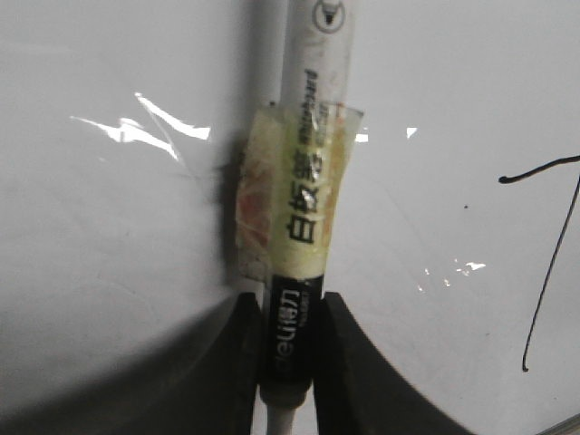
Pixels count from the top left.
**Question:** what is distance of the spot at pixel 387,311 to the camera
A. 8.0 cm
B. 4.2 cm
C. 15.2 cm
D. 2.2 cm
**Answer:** C

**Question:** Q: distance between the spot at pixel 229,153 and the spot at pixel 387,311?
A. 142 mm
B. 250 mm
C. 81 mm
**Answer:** C

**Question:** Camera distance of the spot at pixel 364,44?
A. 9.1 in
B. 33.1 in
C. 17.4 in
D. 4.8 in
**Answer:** D

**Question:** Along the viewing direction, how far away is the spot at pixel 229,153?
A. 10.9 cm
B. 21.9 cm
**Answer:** A

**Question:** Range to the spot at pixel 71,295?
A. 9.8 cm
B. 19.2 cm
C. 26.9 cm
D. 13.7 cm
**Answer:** A

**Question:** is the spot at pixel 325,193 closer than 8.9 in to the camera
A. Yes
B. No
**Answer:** A

